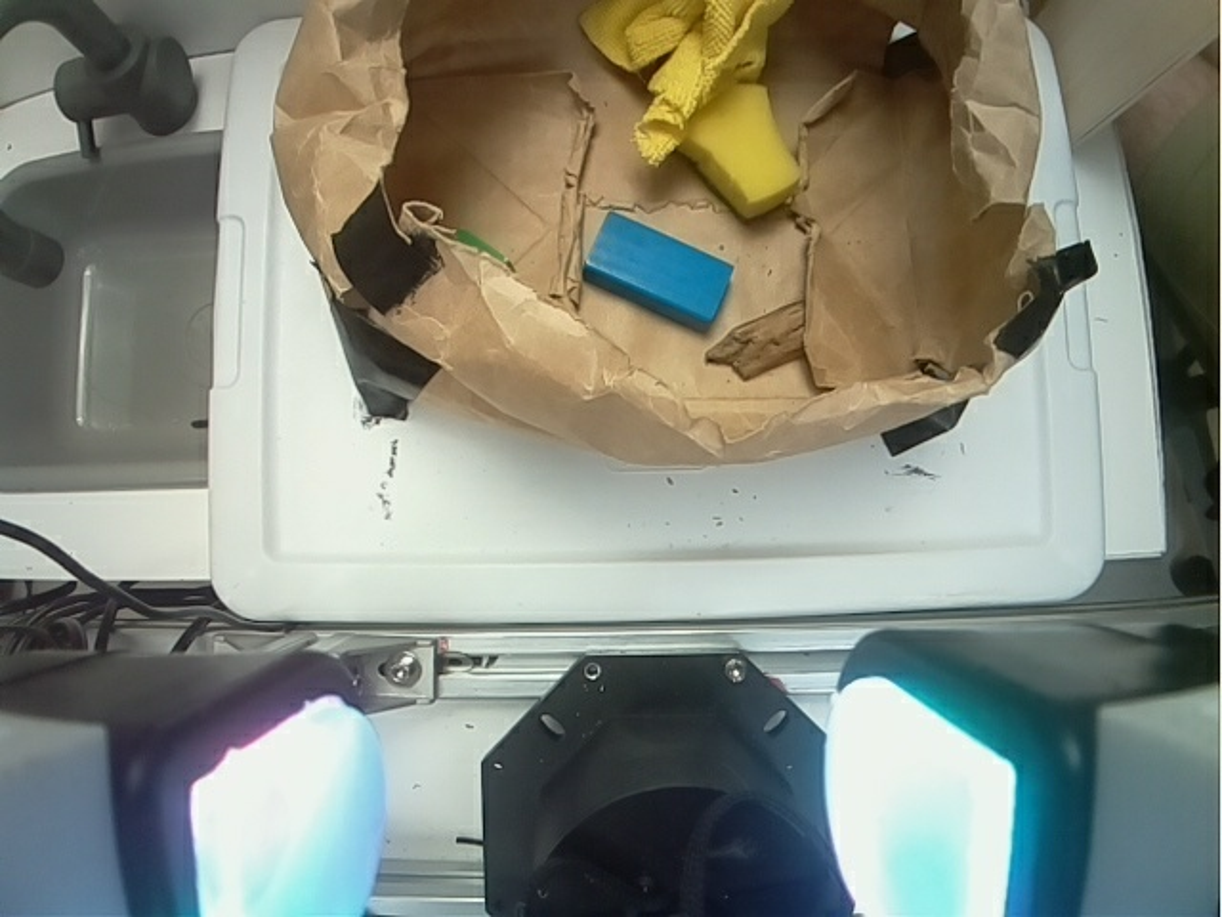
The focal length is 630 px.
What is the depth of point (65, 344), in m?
0.381
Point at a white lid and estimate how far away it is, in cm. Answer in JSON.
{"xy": [650, 526], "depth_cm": 28.0}
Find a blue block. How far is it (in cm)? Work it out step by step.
Pixel: (659, 268)
Edge pixels: (594, 243), (722, 302)
Apparent span = √((722 - 594)² + (302 - 243)²) = 141 px
Physical span ≈ 6.1 cm
Distance from the camera = focal length · physical span / apparent span = 630 · 6.1 / 141 = 27.3 cm
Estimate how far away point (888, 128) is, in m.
0.274
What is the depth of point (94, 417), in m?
0.381
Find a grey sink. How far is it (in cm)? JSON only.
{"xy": [96, 325], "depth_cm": 38.8}
